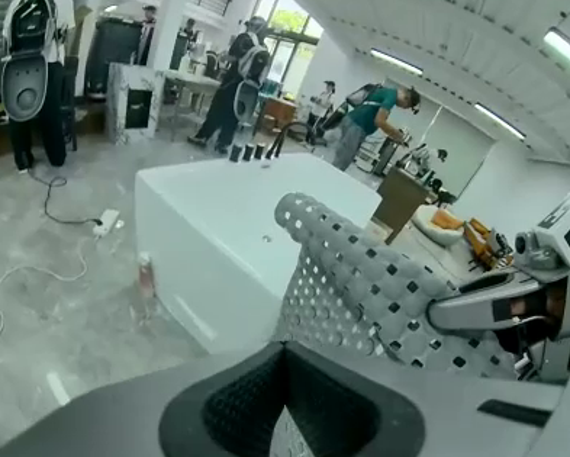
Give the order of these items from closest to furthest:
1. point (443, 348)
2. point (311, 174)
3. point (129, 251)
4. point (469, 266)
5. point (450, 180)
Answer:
point (443, 348) < point (129, 251) < point (311, 174) < point (469, 266) < point (450, 180)

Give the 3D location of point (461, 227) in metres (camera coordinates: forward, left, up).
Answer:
(3.527, -3.354, 0.058)

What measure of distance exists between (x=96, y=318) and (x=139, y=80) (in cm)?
218.1

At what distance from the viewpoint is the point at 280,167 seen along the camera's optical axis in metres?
1.328

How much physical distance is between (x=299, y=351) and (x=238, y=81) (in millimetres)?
2660

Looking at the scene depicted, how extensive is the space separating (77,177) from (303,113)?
4.276 m

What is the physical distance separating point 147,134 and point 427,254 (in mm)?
3962

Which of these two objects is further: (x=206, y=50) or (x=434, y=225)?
(x=434, y=225)

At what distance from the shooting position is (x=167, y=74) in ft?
6.820

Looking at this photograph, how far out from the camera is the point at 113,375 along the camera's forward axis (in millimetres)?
606

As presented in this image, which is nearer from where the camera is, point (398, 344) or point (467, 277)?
point (398, 344)

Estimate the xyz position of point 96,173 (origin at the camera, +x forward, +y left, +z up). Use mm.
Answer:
(1437, 1543, 472)

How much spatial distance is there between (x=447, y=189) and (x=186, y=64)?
22.506ft

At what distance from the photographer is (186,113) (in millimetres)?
2765

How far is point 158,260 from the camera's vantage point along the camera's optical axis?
2.649 ft

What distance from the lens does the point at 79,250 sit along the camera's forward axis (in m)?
0.917

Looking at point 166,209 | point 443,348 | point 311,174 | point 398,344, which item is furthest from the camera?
point 311,174

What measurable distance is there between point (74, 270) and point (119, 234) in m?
0.351

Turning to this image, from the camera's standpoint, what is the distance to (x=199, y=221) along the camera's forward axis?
62.2cm

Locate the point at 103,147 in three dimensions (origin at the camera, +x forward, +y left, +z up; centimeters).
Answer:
(176.3, 182.2, 84.6)

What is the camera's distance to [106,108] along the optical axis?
181.0 centimetres

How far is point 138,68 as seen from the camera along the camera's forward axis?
5.268 ft

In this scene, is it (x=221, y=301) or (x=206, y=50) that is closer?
(x=221, y=301)
